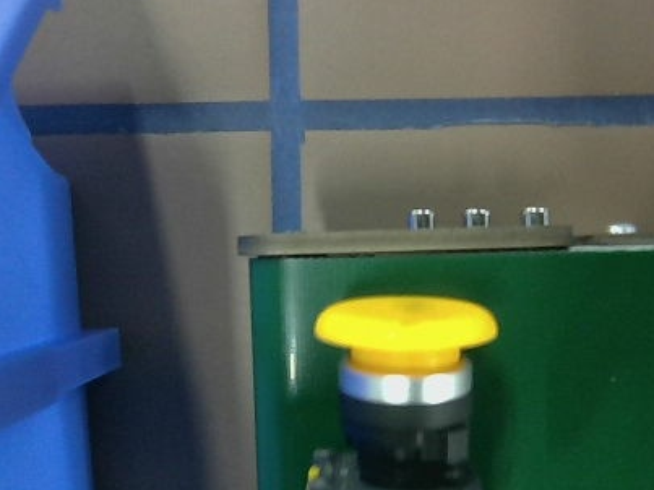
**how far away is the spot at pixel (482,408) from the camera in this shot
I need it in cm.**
Depth: 17.9 centimetres.

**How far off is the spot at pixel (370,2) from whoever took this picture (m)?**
0.251 metres, roughly.

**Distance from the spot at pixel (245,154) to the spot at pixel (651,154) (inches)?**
roughly 5.2 inches

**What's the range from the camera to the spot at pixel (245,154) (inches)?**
Around 9.9 inches.

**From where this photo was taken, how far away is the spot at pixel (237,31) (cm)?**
That's 25.3 centimetres.

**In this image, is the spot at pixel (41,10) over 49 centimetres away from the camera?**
no

